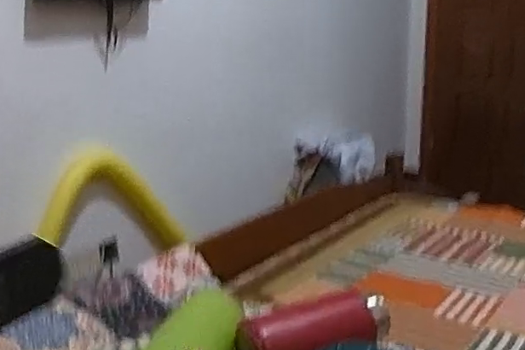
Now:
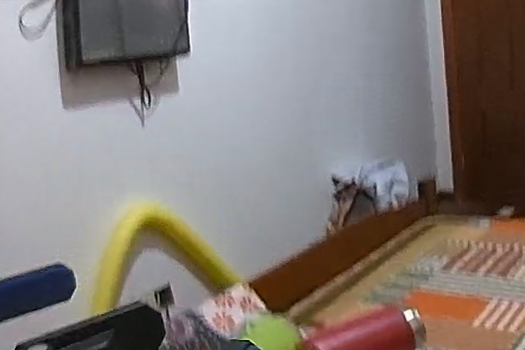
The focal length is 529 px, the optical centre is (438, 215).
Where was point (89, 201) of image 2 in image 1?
[40, 142]
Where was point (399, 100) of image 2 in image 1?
[374, 72]
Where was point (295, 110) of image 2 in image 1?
[266, 69]
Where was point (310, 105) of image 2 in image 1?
[282, 66]
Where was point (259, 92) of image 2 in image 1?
[231, 46]
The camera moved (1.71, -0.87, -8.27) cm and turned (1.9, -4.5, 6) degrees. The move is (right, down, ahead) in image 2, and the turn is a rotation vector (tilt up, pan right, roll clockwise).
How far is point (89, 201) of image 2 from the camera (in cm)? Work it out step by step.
In image 1: (40, 142)
Lens distortion: too large to triangulate
Depth ~ 120.2 cm
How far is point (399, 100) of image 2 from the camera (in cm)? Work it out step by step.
In image 1: (374, 72)
Lens distortion: small
With the camera's turn undone = (374, 72) rotated by (-1.9, 4.5, -6) degrees = (403, 97)
Parallax in x = 403 - 399 = 4 px, too small to triangulate
Depth ~ 280.3 cm
